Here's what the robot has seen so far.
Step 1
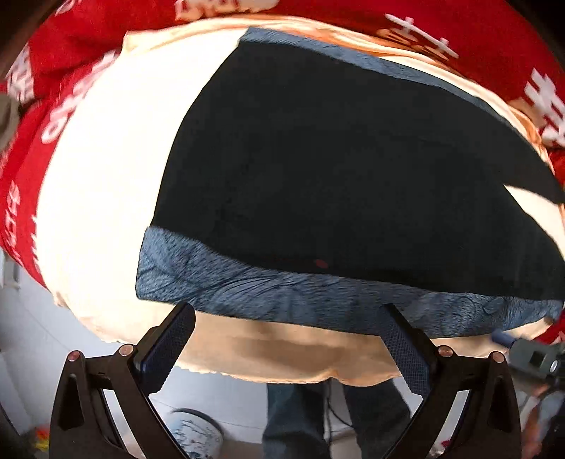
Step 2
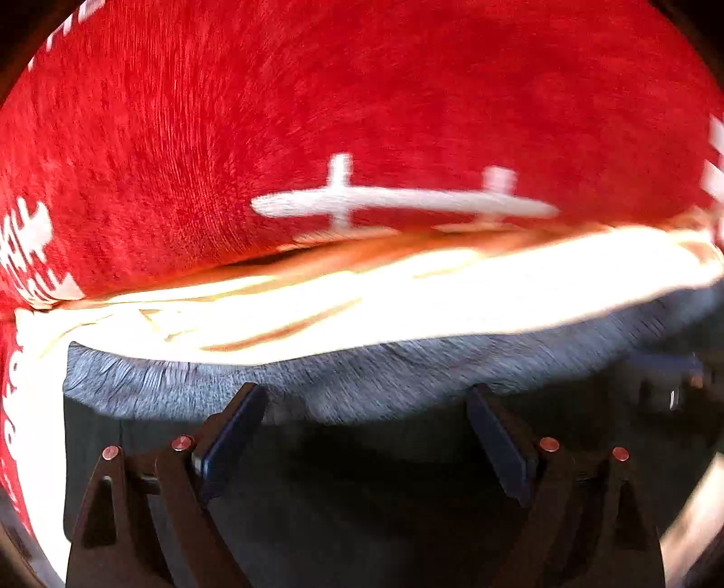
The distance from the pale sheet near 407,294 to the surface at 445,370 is 3.7 centimeters.
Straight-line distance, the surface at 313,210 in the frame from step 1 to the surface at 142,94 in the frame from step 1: 36.5 centimeters.
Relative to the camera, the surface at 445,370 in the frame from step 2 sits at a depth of 11.6 centimeters.
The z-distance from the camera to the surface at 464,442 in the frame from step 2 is 10.7 centimeters.
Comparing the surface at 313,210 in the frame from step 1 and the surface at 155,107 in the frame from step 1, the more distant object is the surface at 155,107 in the frame from step 1.
